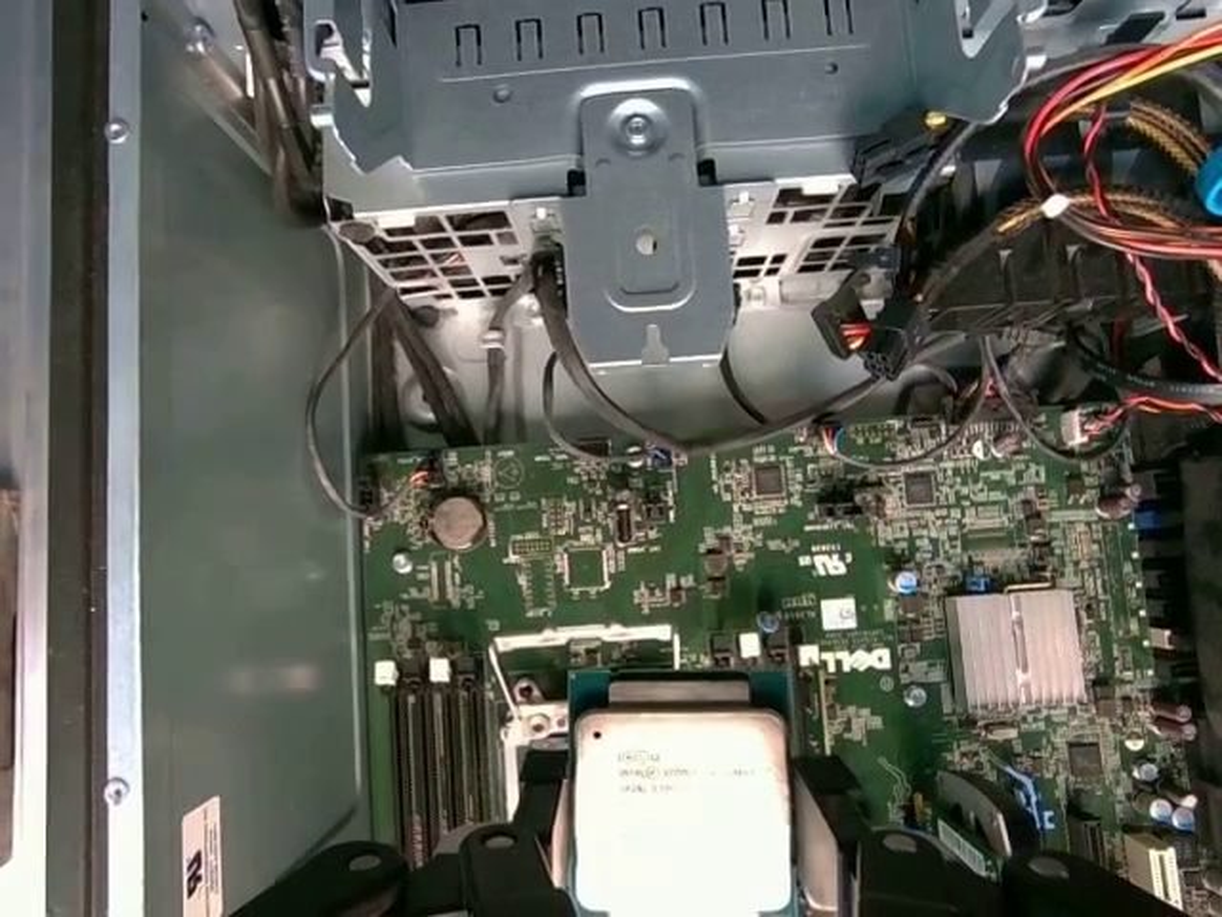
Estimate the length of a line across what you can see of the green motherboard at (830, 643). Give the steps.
Real size: about 30.3 cm
Opposite edges: (367, 637), (1150, 648)
Size in the image = sqrt((1150 - 367)^2 + (648 - 637)^2) = 783 px
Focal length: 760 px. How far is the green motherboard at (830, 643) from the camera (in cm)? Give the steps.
Distance from the camera = focal length * real size / size in the image = 760 * 30.3 / 783 = 29.4 cm
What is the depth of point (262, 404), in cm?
23.4
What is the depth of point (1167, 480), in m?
0.277
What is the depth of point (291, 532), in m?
0.248
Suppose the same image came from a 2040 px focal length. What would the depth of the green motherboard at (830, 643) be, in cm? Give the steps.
Distance from the camera = focal length * real size / size in the image = 2040 * 30.3 / 783 = 78.9 cm
